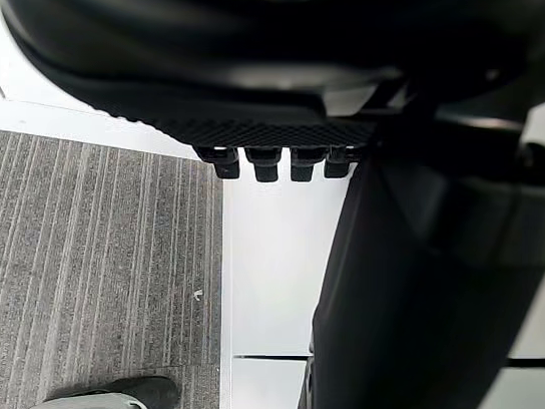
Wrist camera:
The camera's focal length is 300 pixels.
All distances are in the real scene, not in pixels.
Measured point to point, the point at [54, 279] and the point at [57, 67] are 601 mm apart.
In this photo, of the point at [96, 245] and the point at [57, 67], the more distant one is the point at [96, 245].
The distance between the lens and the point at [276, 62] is 43 mm.
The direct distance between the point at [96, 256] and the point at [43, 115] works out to 269 mm.
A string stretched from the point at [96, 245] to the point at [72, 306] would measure 113 mm.
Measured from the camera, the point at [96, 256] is 551 mm away.
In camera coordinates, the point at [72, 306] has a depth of 506 mm.
